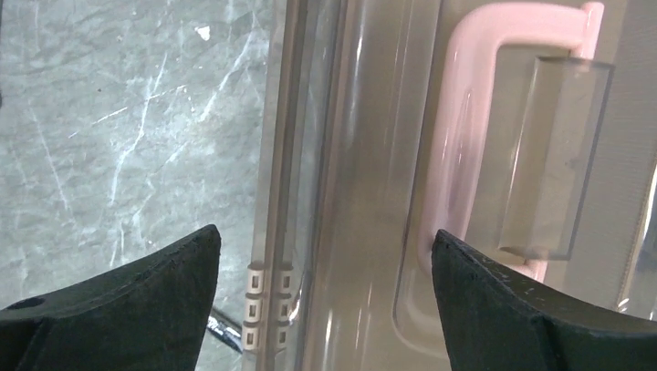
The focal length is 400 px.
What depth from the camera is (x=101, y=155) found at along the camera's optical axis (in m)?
0.324

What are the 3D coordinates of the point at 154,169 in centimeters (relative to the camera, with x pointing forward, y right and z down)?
(33.3, -14.5, -1.4)

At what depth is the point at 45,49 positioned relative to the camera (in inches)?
11.93

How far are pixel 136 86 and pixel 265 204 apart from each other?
14.2 cm

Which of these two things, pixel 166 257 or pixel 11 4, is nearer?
pixel 166 257

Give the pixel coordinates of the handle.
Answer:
(472, 104)

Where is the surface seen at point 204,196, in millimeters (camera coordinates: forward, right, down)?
(343, -106, 10)

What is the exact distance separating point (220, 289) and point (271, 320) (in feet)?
0.190

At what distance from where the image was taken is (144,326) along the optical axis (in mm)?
92

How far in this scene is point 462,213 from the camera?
15.3 centimetres

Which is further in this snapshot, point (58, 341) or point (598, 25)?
point (598, 25)

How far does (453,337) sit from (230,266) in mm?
274

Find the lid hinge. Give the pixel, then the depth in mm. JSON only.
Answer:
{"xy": [265, 304], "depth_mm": 372}

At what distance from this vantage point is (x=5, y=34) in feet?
0.975

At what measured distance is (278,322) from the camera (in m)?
0.378

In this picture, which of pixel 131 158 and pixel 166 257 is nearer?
pixel 166 257

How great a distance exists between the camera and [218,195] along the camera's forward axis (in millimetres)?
345

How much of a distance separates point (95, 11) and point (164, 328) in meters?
0.295

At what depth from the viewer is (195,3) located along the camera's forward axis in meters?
0.313
